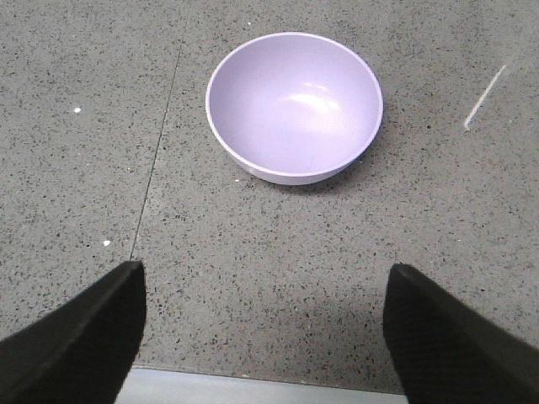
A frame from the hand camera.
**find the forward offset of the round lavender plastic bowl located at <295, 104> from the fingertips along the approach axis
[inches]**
10.4

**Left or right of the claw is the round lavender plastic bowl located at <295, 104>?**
right

